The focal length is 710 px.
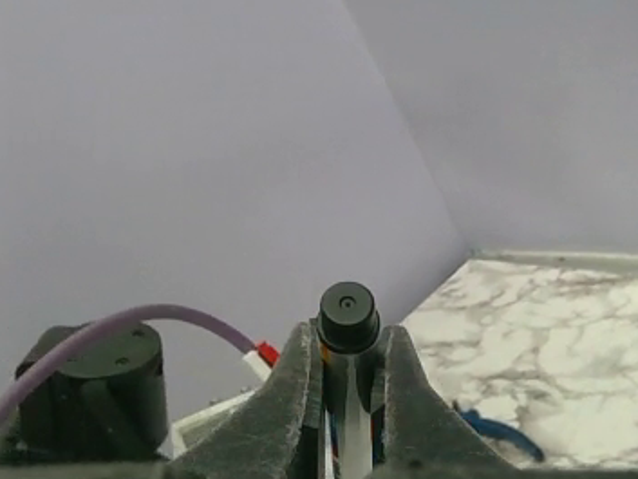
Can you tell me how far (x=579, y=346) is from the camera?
75.6 centimetres

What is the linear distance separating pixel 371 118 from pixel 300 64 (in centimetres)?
13.2

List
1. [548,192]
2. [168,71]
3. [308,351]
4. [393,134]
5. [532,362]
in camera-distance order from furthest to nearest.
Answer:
1. [393,134]
2. [548,192]
3. [168,71]
4. [532,362]
5. [308,351]

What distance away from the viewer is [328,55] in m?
0.98

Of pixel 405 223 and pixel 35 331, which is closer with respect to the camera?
pixel 35 331

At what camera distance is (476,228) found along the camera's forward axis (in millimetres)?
1085

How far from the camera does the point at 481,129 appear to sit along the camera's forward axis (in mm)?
943

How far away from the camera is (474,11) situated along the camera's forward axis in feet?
2.74

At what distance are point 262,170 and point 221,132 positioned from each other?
0.07m

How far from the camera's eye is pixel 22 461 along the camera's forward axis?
1.256ft

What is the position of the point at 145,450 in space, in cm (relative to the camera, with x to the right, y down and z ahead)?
(-8.9, 11.0, 37.6)

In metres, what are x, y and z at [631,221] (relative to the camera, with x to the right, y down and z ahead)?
(0.385, -0.023, 0.837)

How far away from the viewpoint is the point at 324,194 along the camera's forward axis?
982mm

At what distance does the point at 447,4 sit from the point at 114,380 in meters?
0.67

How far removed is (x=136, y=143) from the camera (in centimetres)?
84.5

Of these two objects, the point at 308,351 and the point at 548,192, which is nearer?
the point at 308,351

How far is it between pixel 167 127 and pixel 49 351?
52.4cm

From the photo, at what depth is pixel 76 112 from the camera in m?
0.81

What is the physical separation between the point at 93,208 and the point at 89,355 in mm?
476

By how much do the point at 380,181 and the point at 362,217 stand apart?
6.2 cm

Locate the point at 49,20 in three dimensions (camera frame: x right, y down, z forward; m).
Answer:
(-0.287, -0.234, 0.791)

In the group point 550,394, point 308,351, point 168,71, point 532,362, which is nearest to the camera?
point 308,351
